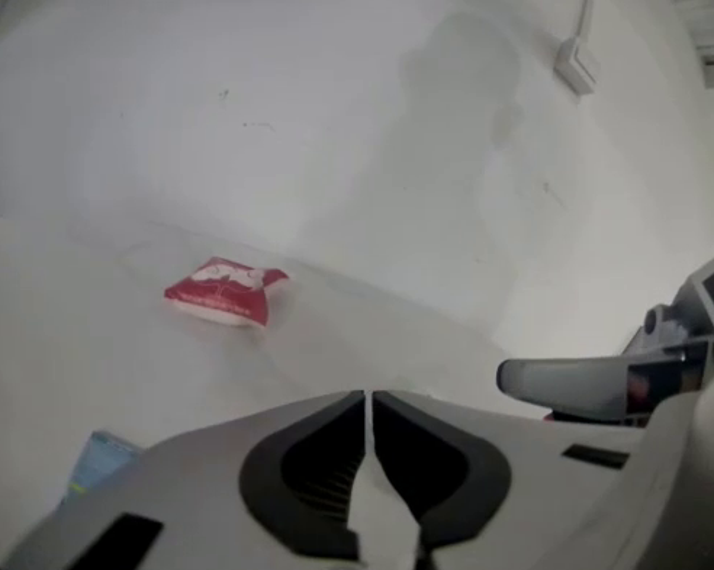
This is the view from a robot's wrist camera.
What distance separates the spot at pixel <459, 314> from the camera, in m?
0.394m
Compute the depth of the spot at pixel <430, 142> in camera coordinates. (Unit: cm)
28.1cm
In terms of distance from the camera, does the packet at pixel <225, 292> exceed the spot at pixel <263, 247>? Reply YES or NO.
NO
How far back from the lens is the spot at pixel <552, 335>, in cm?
43.1cm
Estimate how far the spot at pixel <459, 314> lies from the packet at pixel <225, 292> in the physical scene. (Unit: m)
0.385m
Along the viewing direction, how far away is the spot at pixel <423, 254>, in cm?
34.9cm
